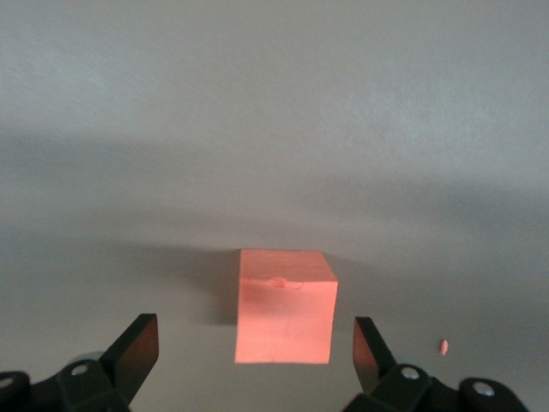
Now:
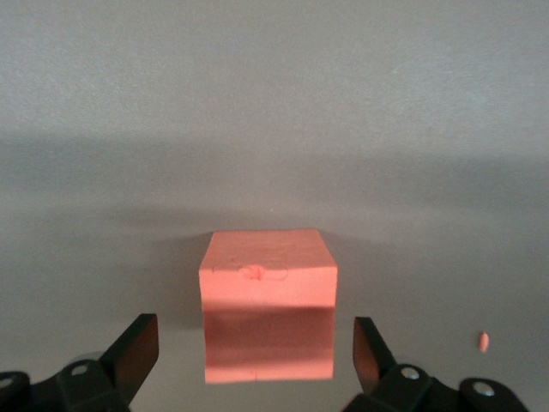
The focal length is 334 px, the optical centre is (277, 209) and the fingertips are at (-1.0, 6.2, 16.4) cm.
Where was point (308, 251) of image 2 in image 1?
[315, 268]
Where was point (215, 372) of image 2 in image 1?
[243, 355]
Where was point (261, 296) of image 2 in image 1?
[282, 300]
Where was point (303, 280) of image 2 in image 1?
[313, 290]
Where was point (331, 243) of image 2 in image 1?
[332, 263]
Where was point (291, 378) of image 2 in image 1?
[298, 362]
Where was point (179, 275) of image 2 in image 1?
[211, 281]
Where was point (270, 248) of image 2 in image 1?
[287, 265]
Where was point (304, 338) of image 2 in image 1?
[310, 334]
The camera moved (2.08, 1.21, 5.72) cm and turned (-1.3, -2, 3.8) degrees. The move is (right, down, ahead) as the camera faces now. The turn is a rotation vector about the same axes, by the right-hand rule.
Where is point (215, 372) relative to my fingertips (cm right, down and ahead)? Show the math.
Same point in image 1: (243, 355)
Lens distortion: small
With the camera's turn undone = (243, 355) rotated by (1.3, 2, -3.8) degrees = (264, 347)
Shift in x = 264 - 215 = 49 px
Pixels from centre = 264 - 277 = -13 px
Depth = (focal length * move right - pixels from centre * move ahead) / shift = (334 * 2.08 - (-13) * 5.72) / 49 = (694.72 - (-74.36)) / 49 = 769.08 / 49 = 15.7 cm
Right of the camera = (x - centre x) * depth / focal length = (215 - 277) * 15.7 / 334 = -2.9 cm
Down from the camera = (y - centre y) * depth / focal length = (372 - 209) * 15.7 / 334 = 7.7 cm
From the fingertips = (right, down, depth) - fingertips = (-2.9, 7.7, 15.7) - (-1.0, 6.2, 16.4) = (-1.9, 1.5, -0.7) cm
Is that point where the fingertips would close? maybe
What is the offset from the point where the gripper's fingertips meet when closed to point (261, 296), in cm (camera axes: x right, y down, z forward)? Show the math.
Same point in image 1: (282, 300)
Lens distortion: small
With the camera's turn undone = (282, 300) rotated by (1.3, 2, -3.8) degrees = (299, 291)
Shift in x = 299 - 261 = 38 px
Pixels from centre = 299 - 277 = 22 px
Depth = (focal length * move right - pixels from centre * move ahead) / shift = (334 * 2.08 - 22 * 5.72) / 38 = (694.72 - 125.84) / 38 = 568.88 / 38 = 15.0 cm
Right of the camera = (x - centre x) * depth / focal length = (261 - 277) * 15.0 / 334 = -0.7 cm
Down from the camera = (y - centre y) * depth / focal length = (296 - 209) * 15.0 / 334 = 3.9 cm
From the fingertips = (right, down, depth) - fingertips = (-0.7, 3.9, 15.0) - (-1.0, 6.2, 16.4) = (0.3, -2.3, -1.4) cm
Is that point where the fingertips would close? no
